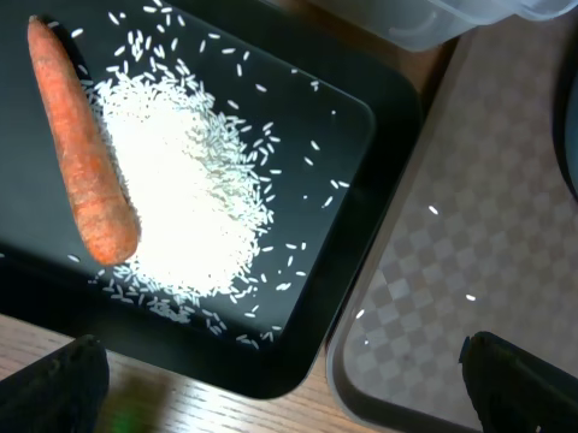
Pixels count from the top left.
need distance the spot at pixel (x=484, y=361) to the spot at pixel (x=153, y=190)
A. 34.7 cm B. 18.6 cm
B
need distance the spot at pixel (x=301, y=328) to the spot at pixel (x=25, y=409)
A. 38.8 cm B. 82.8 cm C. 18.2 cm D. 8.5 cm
C
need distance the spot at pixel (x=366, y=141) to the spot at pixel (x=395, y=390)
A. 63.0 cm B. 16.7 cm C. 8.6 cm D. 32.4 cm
B
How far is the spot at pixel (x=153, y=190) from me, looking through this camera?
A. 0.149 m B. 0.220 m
B
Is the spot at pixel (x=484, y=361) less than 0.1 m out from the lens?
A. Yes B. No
A
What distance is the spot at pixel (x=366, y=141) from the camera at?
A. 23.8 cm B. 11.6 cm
A
